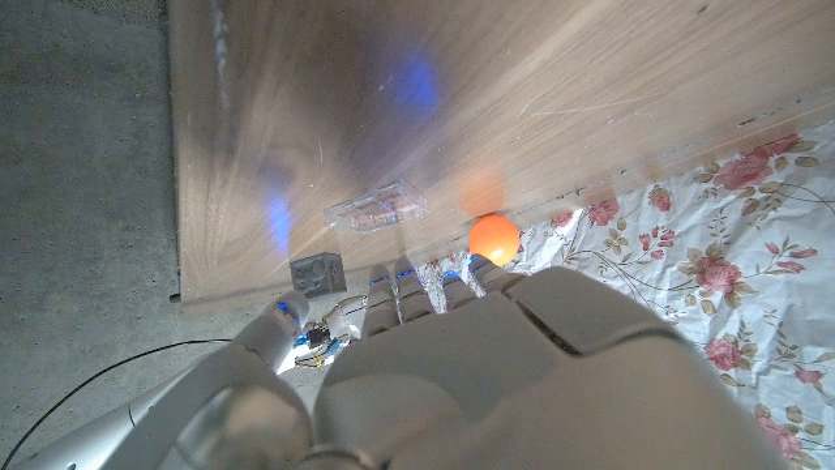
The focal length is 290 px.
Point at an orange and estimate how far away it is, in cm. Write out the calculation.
Location: (493, 233)
Edges: (472, 227), (517, 248)
Size in pixels = √((517 - 472)² + (248 - 227)²) = 50 px
Real size ≈ 6.9 cm
Distance from the camera = focal length · real size / size in pixels = 290 · 6.9 / 50 = 40.0 cm
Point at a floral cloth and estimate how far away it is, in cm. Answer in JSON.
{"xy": [709, 243], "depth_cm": 50.5}
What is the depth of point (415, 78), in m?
0.114
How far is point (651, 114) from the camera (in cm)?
21.2
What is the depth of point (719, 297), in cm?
49.6
